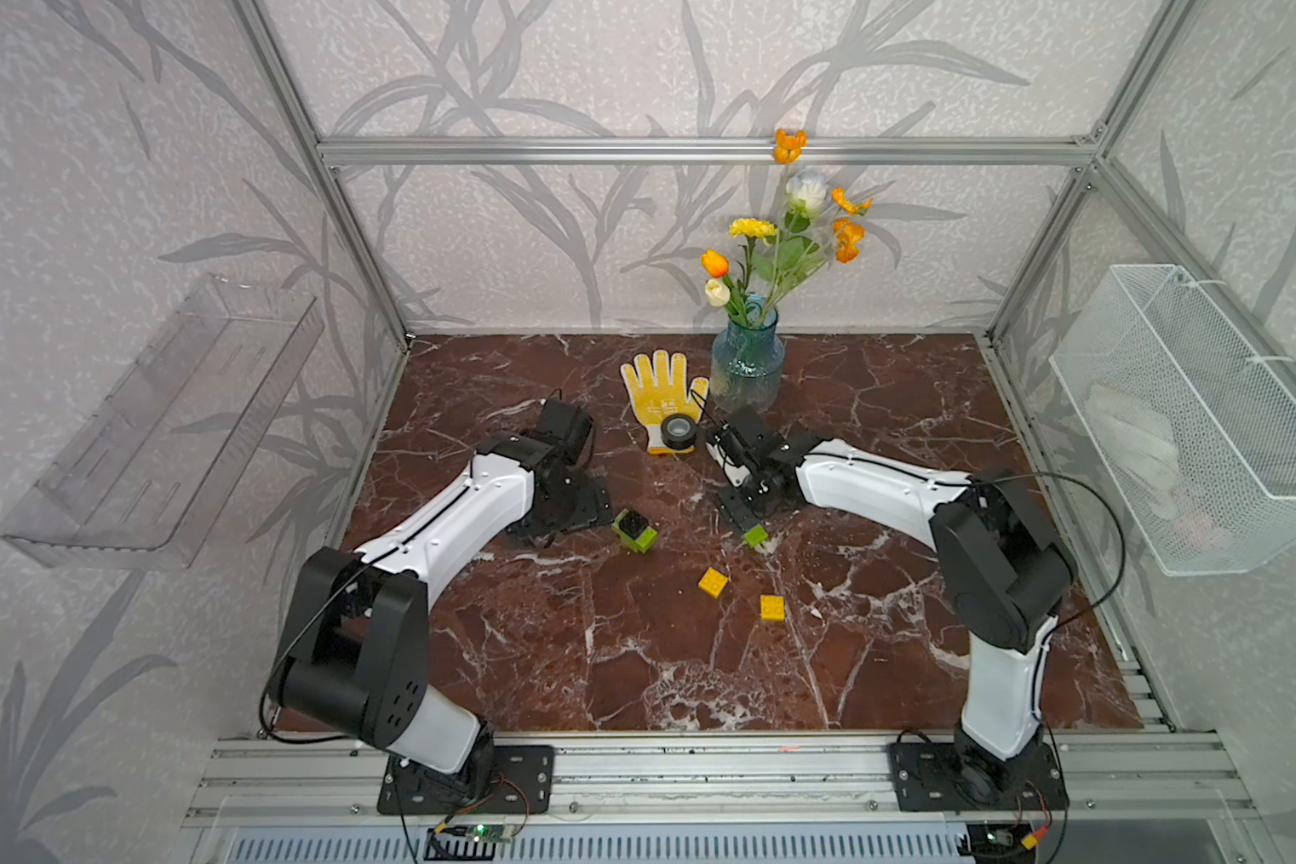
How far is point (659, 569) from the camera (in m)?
0.93
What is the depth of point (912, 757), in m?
0.76
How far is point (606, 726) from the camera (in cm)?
79.5
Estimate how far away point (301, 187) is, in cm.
95.7
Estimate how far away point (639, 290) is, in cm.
120.1
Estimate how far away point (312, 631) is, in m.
0.45
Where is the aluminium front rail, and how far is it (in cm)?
(603, 781), 76.5 cm
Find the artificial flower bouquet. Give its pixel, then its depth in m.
(774, 263), 0.968 m
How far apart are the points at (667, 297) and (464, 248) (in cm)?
38.1
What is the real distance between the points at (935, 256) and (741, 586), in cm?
69.5
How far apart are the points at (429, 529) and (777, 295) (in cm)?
65.9
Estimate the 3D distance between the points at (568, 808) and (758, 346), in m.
0.69
